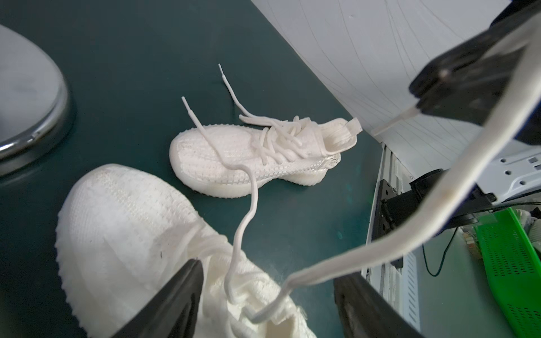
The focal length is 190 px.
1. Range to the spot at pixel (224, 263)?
I'd estimate 5.2 in.
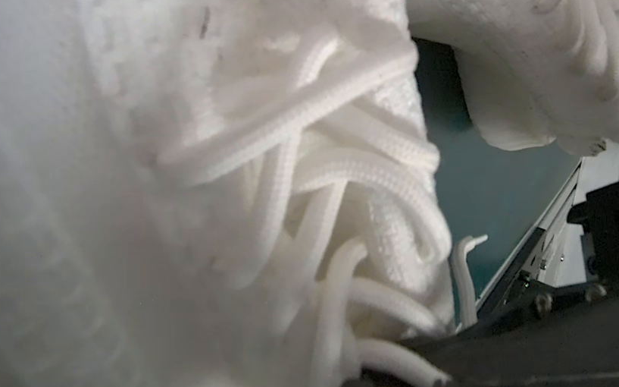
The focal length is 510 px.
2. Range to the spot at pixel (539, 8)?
I'd estimate 5.4 in.
